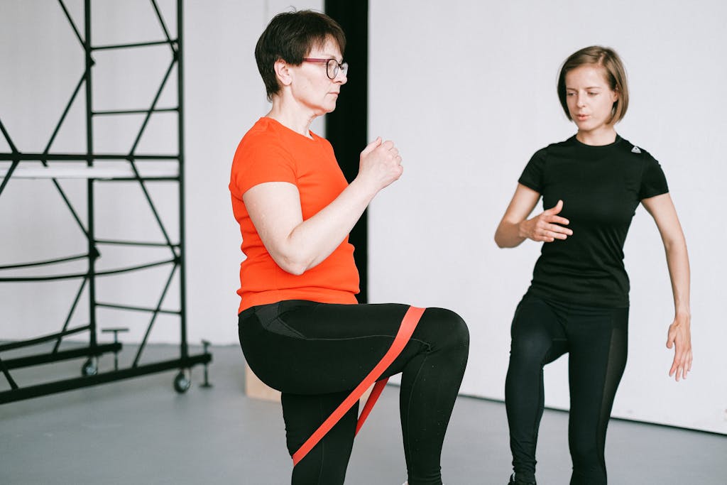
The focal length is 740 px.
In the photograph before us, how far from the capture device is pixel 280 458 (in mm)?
3107

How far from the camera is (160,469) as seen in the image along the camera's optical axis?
117 inches

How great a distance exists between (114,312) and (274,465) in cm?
302

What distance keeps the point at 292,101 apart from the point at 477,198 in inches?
92.5

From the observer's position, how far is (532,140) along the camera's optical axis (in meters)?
3.84

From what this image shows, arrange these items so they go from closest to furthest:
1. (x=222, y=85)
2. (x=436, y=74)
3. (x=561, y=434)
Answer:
(x=561, y=434)
(x=436, y=74)
(x=222, y=85)

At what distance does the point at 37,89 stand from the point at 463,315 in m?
3.73

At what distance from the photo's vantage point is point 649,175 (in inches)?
91.9

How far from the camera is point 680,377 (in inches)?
135

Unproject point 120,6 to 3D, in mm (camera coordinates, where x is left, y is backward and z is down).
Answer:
(1811, -5508, -1761)

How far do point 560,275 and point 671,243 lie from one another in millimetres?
361

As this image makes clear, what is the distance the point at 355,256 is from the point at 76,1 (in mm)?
2964

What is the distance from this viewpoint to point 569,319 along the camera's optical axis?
7.52 feet

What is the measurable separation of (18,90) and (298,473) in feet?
16.0

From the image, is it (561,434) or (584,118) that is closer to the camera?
(584,118)

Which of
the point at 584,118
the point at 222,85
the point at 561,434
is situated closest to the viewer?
the point at 584,118

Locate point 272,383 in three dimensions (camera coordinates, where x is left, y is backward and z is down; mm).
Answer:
(201, -1642, 312)

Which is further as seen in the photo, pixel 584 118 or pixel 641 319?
pixel 641 319

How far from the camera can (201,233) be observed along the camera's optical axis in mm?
5531

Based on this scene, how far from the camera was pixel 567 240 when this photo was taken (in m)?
2.36

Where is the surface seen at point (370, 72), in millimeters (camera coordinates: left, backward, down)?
(-44, -4336, -995)

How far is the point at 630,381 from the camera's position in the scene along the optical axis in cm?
365

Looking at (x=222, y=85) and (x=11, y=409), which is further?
(x=222, y=85)
